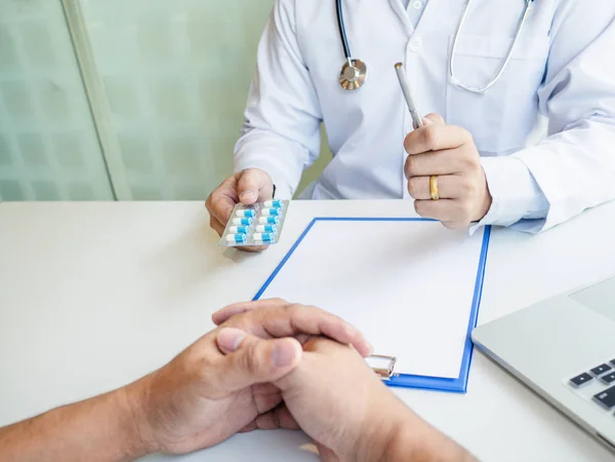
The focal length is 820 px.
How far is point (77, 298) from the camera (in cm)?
100.0
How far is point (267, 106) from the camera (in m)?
1.356
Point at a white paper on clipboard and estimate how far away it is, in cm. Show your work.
Pixel: (390, 286)
Edges: (293, 252), (469, 315)
Span in pixels = √((469 - 293)² + (315 - 252)²) = 187 px
True span ≈ 21.1 cm
Depth = focal length × true span / span in pixels = 820 × 21.1 / 187 = 92.5 cm
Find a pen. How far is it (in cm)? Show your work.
Pixel: (408, 95)
Edges: (398, 63), (418, 127)
Span in pixels = √((418 - 398)² + (127 - 63)²) = 67 px
True span ≈ 7.5 cm
Depth = focal length × true span / span in pixels = 820 × 7.5 / 67 = 91.8 cm
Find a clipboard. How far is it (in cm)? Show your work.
Pixel: (393, 358)
Edges: (315, 219), (470, 358)
Span in pixels = √((470 - 315)² + (358 - 219)²) = 208 px
True span ≈ 19.7 cm
Depth = focal length × true span / span in pixels = 820 × 19.7 / 208 = 77.7 cm
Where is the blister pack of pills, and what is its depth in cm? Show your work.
Pixel: (255, 224)
Edges: (220, 240), (287, 209)
Span in pixels = √((287 - 220)² + (240 - 209)²) = 74 px
True span ≈ 9.0 cm
Depth = focal length × true span / span in pixels = 820 × 9.0 / 74 = 99.7 cm
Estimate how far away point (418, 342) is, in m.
0.813
